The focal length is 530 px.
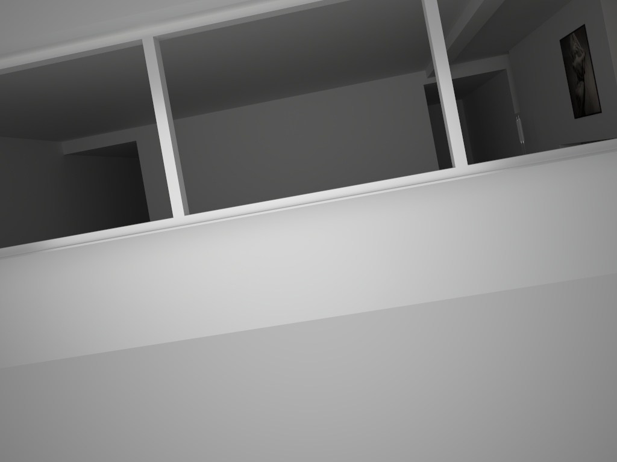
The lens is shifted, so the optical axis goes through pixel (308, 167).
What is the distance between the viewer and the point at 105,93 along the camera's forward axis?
6.50 meters

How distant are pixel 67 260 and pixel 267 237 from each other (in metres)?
1.58

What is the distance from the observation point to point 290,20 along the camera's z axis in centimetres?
489

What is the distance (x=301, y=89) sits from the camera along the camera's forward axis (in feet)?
28.7

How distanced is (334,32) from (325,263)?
274 centimetres

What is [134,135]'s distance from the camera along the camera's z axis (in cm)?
962

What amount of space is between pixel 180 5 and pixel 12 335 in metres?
2.87

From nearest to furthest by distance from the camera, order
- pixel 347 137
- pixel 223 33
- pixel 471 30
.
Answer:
pixel 223 33 → pixel 471 30 → pixel 347 137

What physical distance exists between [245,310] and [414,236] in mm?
1366

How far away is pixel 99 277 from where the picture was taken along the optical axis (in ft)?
13.3

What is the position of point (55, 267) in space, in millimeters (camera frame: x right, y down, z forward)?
(-1960, 774, 4104)

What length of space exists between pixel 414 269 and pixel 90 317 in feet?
8.16

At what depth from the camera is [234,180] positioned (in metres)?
9.44

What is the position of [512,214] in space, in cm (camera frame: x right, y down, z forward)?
(145, 33, 376)

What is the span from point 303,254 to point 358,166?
17.8 feet

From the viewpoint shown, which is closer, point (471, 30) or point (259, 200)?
point (471, 30)

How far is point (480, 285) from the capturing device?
3.78m

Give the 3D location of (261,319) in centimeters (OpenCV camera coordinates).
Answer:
(-35, 113, 394)

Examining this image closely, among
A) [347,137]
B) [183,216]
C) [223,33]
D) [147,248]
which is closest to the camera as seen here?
[183,216]

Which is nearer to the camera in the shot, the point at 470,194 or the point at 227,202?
the point at 470,194

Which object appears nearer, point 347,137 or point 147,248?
point 147,248

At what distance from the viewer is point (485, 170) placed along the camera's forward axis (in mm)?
3477

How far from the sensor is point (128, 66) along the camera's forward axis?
547 cm
